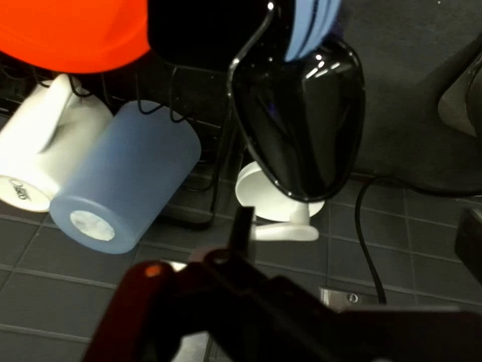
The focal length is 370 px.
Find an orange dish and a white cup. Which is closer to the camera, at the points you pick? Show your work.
Orange dish: pixel (63, 35), depth ≈ 25.2 cm
White cup: pixel (37, 151), depth ≈ 29.1 cm
Depths: 25.2 < 29.1
Closer to the camera: orange dish
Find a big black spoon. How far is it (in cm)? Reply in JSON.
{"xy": [301, 131], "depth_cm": 14.2}
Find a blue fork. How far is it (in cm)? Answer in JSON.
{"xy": [314, 25], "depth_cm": 13.0}
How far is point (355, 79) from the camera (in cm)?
14.6
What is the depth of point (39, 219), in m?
0.35
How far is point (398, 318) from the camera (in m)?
0.09
